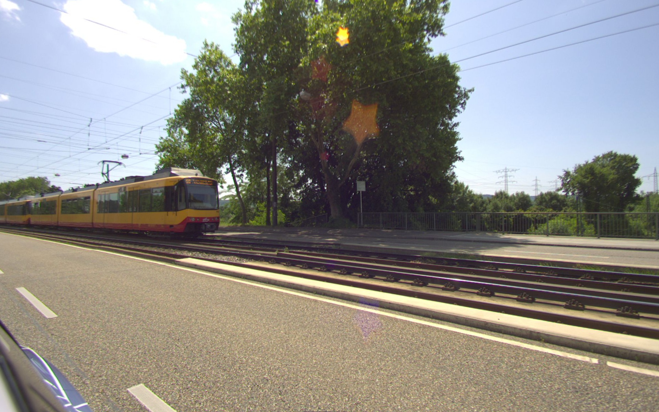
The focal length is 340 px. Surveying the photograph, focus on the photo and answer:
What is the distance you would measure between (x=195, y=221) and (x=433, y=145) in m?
15.9

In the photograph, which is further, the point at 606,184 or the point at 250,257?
the point at 606,184

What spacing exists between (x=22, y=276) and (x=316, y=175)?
2533 centimetres

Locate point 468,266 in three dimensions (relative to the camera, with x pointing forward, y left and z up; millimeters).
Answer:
(9720, -3916, -1664)

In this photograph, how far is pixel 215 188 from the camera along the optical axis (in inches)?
670

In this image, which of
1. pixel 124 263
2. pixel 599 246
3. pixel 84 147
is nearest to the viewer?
pixel 124 263

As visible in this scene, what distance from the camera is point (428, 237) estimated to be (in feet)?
60.0

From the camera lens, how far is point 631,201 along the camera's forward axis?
6516 cm

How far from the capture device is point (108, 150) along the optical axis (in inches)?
879

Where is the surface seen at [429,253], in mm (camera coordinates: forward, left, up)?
(11136, -3216, -1475)

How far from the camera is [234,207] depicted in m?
17.6

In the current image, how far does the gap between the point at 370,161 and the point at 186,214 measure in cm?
1676

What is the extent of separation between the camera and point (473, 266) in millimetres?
9672

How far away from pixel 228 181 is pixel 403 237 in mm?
9946

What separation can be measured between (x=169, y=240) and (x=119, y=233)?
708 centimetres

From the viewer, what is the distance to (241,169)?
36.4 meters

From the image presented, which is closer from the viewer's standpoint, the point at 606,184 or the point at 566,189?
the point at 606,184

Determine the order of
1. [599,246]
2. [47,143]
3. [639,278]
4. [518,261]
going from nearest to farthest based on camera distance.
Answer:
[639,278]
[518,261]
[599,246]
[47,143]

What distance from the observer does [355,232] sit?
23.2 meters

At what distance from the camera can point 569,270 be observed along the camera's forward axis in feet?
27.5

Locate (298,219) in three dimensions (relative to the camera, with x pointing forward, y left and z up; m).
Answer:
(38.19, 3.41, -1.49)

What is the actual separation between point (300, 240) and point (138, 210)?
1005 centimetres

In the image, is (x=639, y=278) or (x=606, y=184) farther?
(x=606, y=184)
